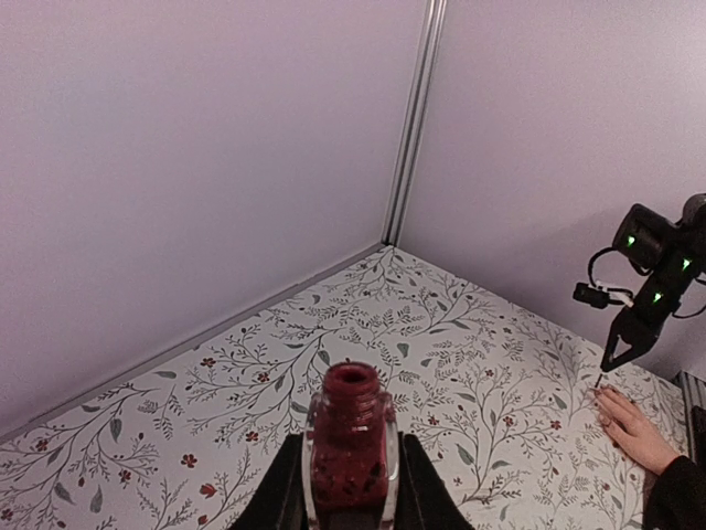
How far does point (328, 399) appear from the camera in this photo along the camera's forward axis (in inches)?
3.07

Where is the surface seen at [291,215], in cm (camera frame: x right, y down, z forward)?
(-9.0, -7.0, 58.4)

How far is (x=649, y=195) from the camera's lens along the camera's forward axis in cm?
52.0

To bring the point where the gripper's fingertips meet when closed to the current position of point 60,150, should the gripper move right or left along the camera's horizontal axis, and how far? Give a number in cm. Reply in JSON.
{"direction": "left", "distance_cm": 26.7}

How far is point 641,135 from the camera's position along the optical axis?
49.8cm

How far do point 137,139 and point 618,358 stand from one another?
655 mm

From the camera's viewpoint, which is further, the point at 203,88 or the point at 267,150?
the point at 267,150

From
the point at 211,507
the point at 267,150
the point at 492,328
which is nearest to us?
the point at 211,507

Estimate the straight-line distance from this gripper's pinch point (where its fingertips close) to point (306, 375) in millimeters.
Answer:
383

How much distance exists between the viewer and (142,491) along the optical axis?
278 millimetres

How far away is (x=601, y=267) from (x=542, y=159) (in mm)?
237

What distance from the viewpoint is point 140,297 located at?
409 millimetres

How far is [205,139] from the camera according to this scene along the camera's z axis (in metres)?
0.402

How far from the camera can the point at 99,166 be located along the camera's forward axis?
309 millimetres

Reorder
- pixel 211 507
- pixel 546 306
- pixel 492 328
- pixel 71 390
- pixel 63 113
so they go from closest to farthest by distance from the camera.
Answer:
pixel 63 113, pixel 211 507, pixel 71 390, pixel 492 328, pixel 546 306

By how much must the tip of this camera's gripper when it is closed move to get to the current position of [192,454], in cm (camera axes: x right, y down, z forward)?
(-16.2, 14.8, 23.8)

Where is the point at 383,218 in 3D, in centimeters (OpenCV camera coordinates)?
(7.6, -9.5, 83.9)

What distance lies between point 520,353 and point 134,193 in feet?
1.935

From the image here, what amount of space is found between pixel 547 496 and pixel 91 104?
2.054 ft

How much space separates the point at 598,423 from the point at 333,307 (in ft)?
1.480

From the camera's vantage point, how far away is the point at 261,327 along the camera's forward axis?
528 mm

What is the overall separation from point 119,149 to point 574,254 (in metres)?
0.745

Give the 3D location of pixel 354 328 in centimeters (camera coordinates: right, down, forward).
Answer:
(0.8, 10.2, 56.0)

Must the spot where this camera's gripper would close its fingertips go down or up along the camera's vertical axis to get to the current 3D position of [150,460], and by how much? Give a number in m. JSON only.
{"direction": "down", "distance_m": 0.153}

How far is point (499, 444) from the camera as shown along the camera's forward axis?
0.396 meters

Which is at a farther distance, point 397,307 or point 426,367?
point 397,307

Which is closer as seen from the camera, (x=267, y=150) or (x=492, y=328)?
(x=267, y=150)
